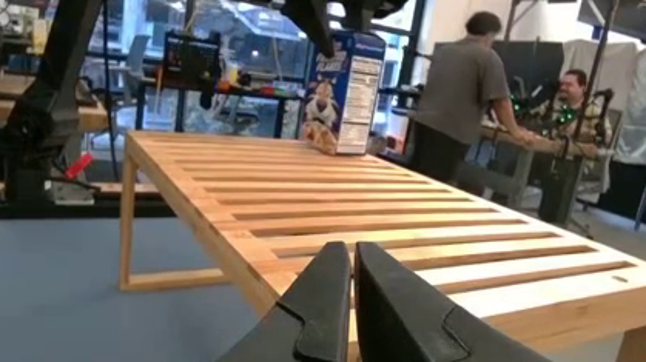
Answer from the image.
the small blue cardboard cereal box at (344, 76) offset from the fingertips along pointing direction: 16.1 in
